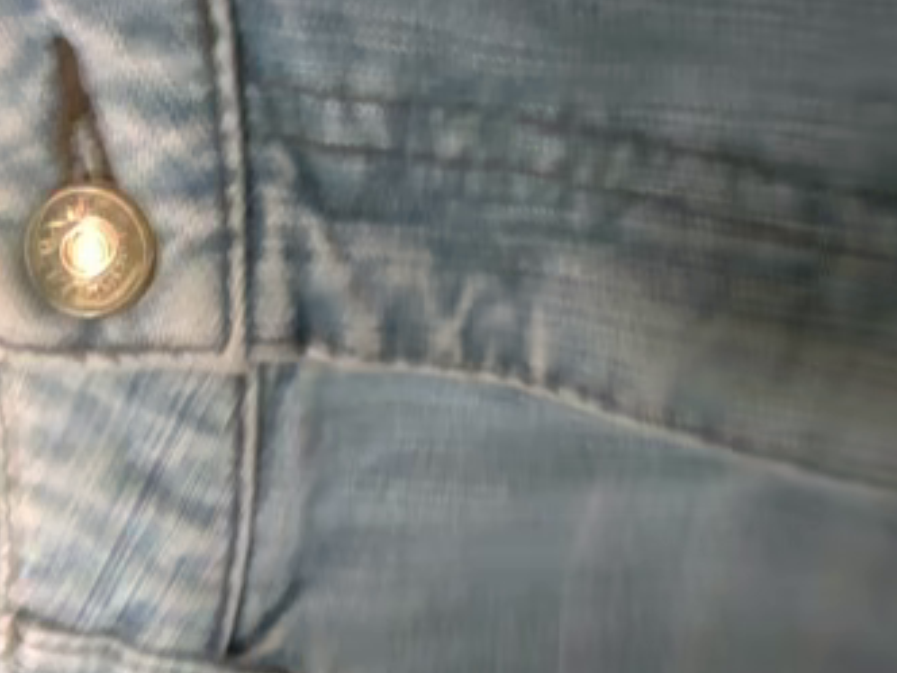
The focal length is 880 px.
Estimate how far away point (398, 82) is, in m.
0.118
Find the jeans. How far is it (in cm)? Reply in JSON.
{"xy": [660, 390], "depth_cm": 13.7}
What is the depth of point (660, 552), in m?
0.151
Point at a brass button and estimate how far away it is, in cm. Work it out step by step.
Location: (90, 231)
Edges: (25, 250), (155, 250)
Apparent size = 155 - 25 = 130 px
True size ~ 2.0 cm
Distance from the camera = focal length * true size / apparent size = 880 * 2.0 / 130 = 13.5 cm
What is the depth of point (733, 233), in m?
0.126
